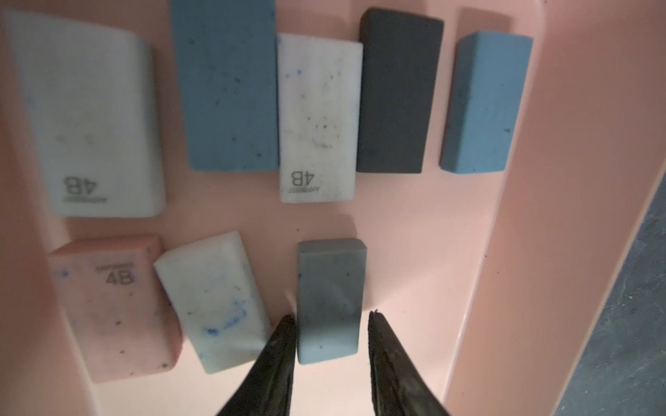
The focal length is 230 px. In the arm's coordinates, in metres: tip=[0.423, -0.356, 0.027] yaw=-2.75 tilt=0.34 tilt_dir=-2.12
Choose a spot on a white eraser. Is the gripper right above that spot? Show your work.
White eraser: at (213, 298)
Where the gripper would land: (332, 330)
Offset right in the picture ≈ -0.042 m
Offset up in the picture ≈ 0.025 m
Picture right, in the arm's axes = (cos(yaw), sin(yaw)) = (cos(-2.75), sin(-2.75)) = (-0.924, -0.382)
Picture up, in the arm's axes = (-sin(yaw), cos(yaw)) = (0.382, -0.924)
Move = offset right × picture right + offset up × picture up = -0.042 × (-0.924, -0.382) + 0.025 × (0.382, -0.924) = (0.048, -0.007) m
New position = tip + move = (0.423, -0.356) + (0.048, -0.007) = (0.471, -0.363) m
Length of the move = √(0.048² + (-0.007)²) = 0.049 m
Lined up (within 0.02 m)? 0.049 ≥ 0.02, so no
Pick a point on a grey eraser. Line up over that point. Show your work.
Grey eraser: at (330, 284)
Where the gripper would land: (332, 330)
Offset right in the picture ≈ -0.003 m
Offset up in the picture ≈ 0.026 m
Picture right, in the arm's axes = (cos(yaw), sin(yaw)) = (cos(-2.75), sin(-2.75)) = (-0.924, -0.382)
Picture up, in the arm's axes = (-sin(yaw), cos(yaw)) = (0.382, -0.924)
Move = offset right × picture right + offset up × picture up = -0.003 × (-0.924, -0.382) + 0.026 × (0.382, -0.924) = (0.013, -0.023) m
New position = tip + move = (0.423, -0.356) + (0.013, -0.023) = (0.436, -0.379) m
Length of the move = √(0.013² + (-0.023)²) = 0.026 m
Lined up already (within 0.02 m)? 0.026 ≥ 0.02, so no
